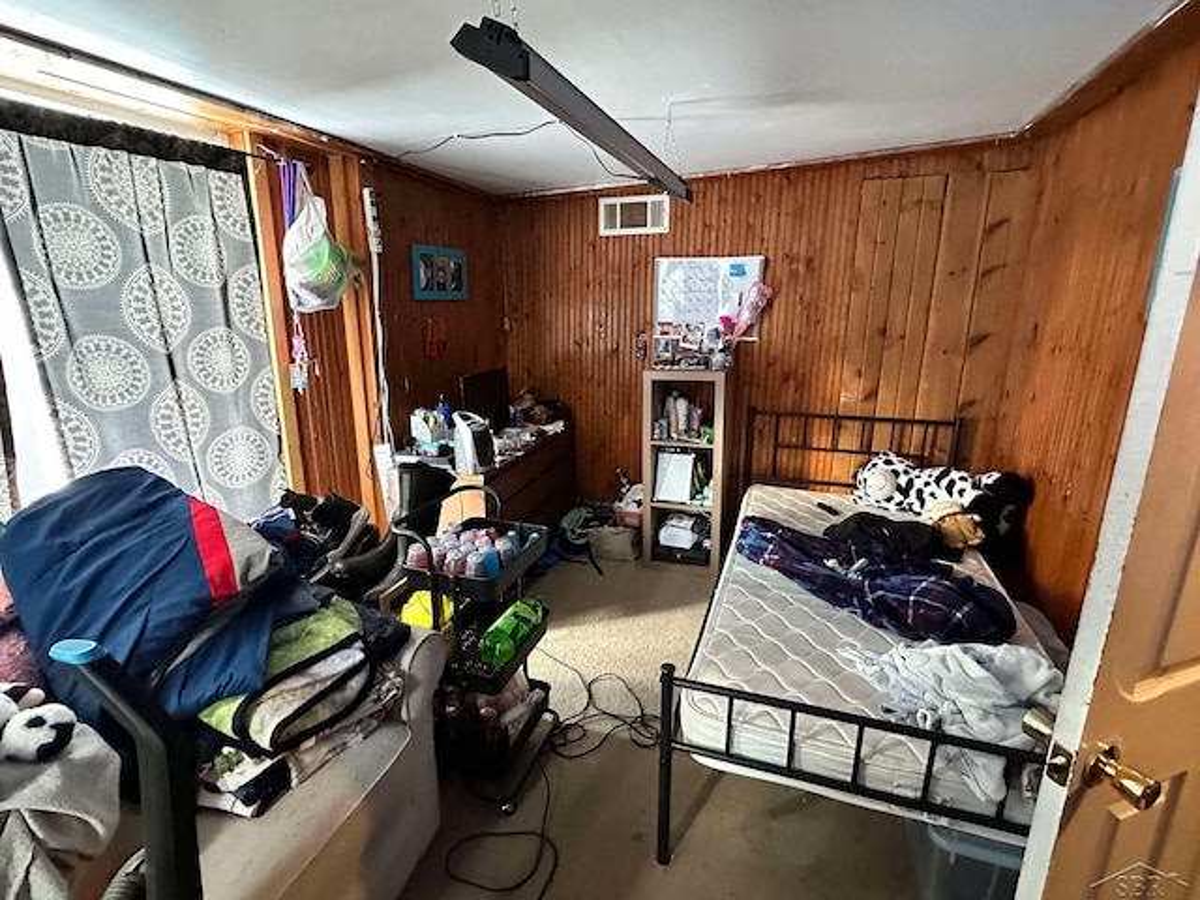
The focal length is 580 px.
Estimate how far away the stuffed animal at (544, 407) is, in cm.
401.2
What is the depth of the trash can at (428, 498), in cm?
213.5
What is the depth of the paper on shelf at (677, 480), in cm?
353.7
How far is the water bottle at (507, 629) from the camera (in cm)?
190.3
